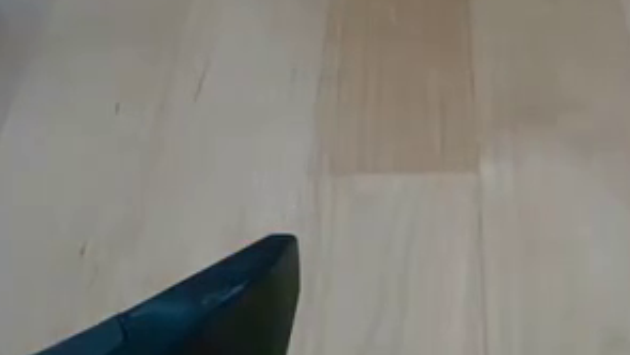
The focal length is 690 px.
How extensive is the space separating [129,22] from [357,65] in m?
0.08

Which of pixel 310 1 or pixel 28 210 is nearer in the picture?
pixel 28 210

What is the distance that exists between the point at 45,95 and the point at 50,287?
0.07 m

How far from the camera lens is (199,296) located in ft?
0.29

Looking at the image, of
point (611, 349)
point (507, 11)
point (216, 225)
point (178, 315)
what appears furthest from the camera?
point (507, 11)

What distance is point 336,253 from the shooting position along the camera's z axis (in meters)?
0.18

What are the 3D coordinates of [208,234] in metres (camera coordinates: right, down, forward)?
(-0.027, 0.014, 0.186)

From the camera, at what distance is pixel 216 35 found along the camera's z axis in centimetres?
22.6

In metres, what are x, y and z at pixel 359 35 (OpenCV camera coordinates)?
(0.015, -0.045, 0.216)

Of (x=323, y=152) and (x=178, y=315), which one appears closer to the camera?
(x=178, y=315)

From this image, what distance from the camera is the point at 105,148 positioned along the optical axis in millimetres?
208

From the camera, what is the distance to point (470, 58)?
20.3 centimetres

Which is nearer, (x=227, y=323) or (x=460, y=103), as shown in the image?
(x=227, y=323)

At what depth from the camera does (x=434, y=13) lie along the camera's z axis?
215 millimetres

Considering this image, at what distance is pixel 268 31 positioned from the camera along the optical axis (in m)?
0.22

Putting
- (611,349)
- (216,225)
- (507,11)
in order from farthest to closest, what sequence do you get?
1. (507,11)
2. (216,225)
3. (611,349)

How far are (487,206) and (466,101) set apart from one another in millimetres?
35

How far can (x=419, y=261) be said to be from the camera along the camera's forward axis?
0.17 meters

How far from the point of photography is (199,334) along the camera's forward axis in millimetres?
79

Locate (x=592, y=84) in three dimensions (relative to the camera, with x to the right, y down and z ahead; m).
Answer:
(0.080, -0.027, 0.190)

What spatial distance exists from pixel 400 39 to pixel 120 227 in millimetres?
97

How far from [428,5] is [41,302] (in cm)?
13.8

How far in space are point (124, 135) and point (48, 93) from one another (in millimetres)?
33
